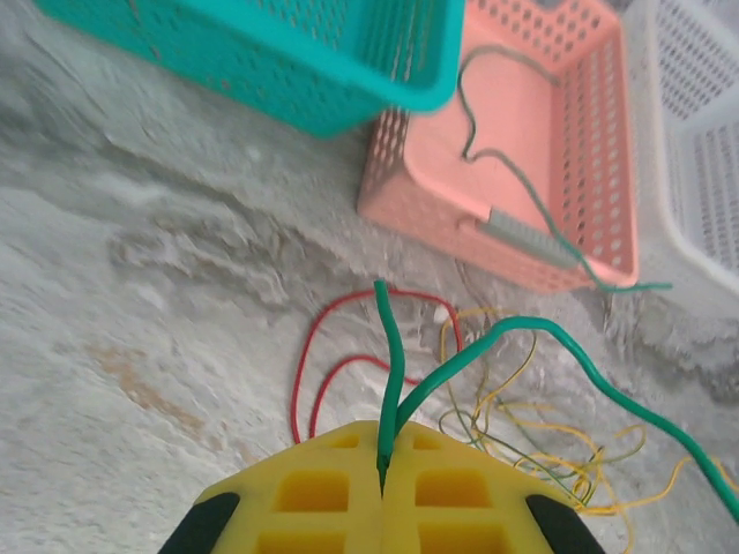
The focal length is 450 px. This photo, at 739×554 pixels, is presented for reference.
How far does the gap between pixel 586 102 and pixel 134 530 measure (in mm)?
490

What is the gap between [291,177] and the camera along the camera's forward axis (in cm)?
31.2

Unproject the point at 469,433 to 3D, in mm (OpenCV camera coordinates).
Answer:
(68, 112, 325)

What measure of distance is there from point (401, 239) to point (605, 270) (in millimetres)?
147

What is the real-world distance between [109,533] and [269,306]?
0.14m

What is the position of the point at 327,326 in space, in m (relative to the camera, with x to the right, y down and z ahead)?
(-0.031, 0.031, 0.295)

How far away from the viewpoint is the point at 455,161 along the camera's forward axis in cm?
39.0

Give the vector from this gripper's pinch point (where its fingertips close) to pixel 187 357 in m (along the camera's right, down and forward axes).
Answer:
(-0.105, 0.009, 0.157)

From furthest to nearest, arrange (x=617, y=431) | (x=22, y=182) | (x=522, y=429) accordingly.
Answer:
(x=617, y=431), (x=522, y=429), (x=22, y=182)

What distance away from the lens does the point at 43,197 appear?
237mm

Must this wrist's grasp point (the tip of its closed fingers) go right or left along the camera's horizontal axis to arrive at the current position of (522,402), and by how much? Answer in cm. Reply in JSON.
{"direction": "right", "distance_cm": 11.5}

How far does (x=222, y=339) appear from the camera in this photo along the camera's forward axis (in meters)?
0.26

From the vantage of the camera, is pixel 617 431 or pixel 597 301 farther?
pixel 597 301

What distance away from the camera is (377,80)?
230 mm

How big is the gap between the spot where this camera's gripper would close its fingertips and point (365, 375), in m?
0.21

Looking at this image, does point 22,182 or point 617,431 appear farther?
point 617,431

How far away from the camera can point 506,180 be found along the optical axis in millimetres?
415

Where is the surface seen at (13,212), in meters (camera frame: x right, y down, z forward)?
(-0.185, -0.033, 0.229)

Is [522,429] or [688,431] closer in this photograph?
[522,429]

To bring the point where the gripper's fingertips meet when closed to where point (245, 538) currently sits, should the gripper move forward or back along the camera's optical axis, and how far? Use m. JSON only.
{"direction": "back", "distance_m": 0.038}

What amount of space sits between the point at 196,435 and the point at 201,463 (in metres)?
0.01

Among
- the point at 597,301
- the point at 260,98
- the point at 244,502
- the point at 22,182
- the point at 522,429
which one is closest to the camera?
the point at 244,502

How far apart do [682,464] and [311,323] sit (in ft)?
1.30

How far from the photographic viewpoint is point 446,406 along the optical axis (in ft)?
1.06

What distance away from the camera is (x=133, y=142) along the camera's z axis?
267 millimetres

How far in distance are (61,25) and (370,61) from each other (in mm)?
197

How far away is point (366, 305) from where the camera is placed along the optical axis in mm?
313
